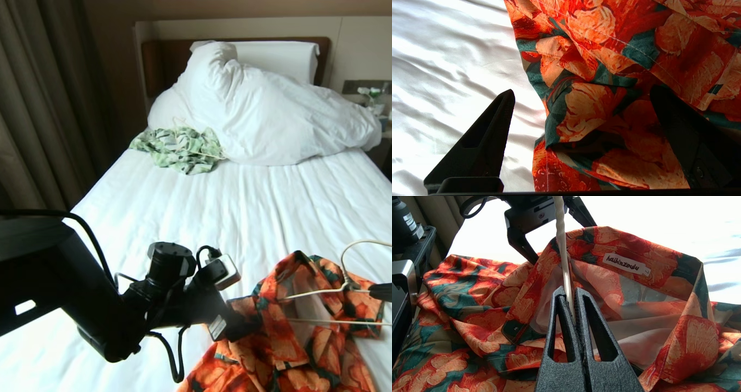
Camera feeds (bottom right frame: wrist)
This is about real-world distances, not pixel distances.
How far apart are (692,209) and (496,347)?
55.8cm

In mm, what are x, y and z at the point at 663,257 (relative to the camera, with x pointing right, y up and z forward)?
(100, 37, 232)

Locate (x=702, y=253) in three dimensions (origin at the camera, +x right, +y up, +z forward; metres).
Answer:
(0.246, 0.073, 0.411)

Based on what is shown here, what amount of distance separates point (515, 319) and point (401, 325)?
10.75 inches

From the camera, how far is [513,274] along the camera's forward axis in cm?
33.6

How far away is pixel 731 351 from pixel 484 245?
51.3 centimetres

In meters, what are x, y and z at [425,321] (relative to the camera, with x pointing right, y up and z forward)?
(-0.231, -0.045, 0.344)

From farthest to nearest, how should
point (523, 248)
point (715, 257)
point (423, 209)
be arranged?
point (423, 209)
point (715, 257)
point (523, 248)

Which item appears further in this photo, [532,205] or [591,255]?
[532,205]

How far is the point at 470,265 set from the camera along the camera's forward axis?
427 millimetres

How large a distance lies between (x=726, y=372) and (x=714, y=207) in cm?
46.7

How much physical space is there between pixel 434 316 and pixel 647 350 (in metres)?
0.324

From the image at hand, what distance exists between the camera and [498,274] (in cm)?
40.2

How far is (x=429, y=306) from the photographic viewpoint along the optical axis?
1.192 ft

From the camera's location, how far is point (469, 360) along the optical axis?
0.888 feet

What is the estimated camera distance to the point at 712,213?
520mm

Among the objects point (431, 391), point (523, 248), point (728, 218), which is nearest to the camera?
point (431, 391)

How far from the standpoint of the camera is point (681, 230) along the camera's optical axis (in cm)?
48.4

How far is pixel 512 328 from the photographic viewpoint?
0.266 meters

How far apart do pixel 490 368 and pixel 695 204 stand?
0.608m

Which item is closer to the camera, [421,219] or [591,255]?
[591,255]

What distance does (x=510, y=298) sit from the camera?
32.5 cm

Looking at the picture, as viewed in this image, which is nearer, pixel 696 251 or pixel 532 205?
pixel 532 205
